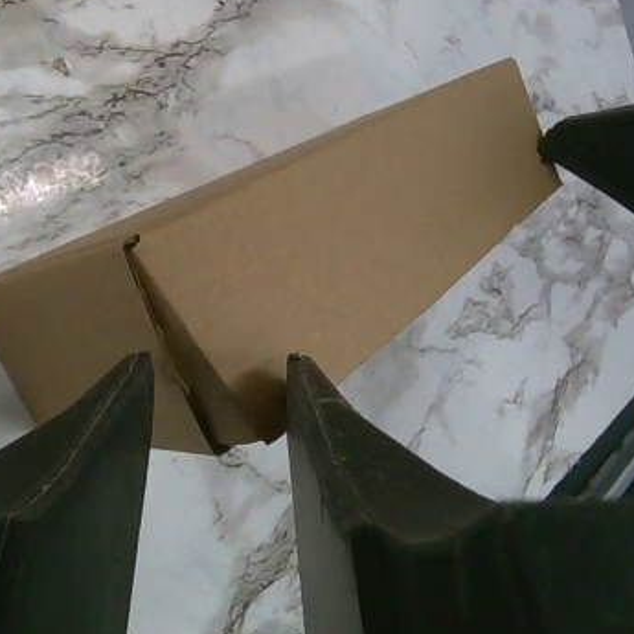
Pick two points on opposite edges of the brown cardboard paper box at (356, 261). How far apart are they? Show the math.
Physical span ≈ 19.3 cm
Opposite edges: (26, 404), (554, 176)
Span in pixels = sqrt((554 - 26)^2 + (404 - 176)^2) = 575 px
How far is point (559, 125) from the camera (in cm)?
24.7
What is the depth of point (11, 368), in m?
0.21
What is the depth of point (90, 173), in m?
0.24
